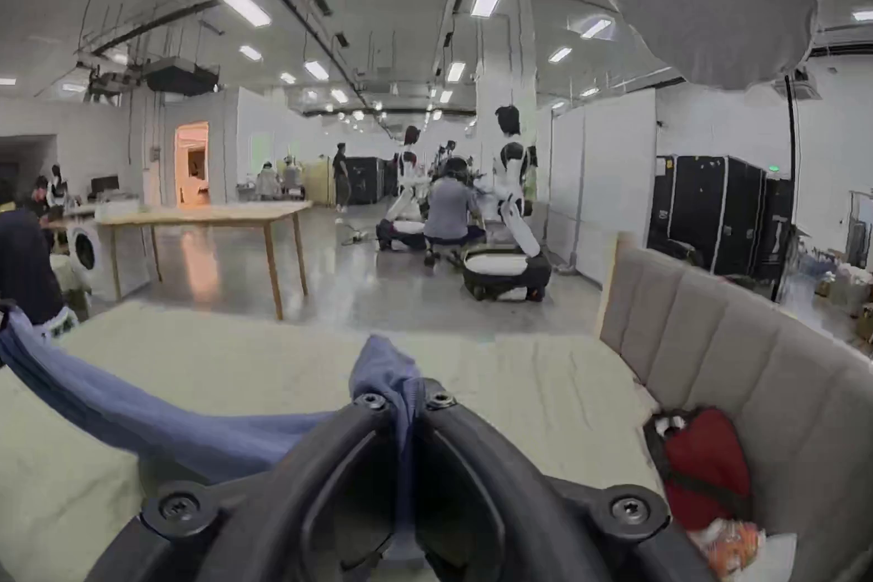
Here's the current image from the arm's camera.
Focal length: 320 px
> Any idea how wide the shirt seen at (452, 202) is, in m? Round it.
0.40 m
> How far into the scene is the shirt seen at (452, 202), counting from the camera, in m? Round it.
2.96 m
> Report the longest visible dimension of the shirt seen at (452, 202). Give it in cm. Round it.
59 cm
